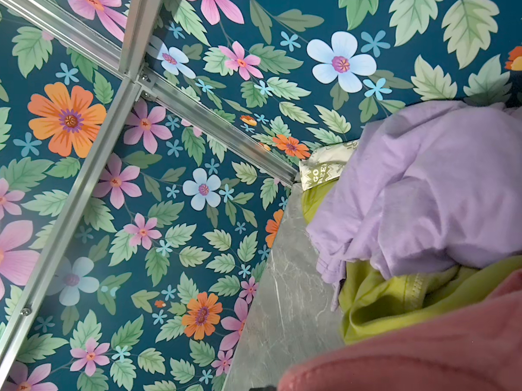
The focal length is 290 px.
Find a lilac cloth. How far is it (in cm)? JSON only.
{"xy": [465, 184], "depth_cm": 23.1}
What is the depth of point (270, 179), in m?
0.76
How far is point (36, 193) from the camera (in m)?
0.51
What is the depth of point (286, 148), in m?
0.65
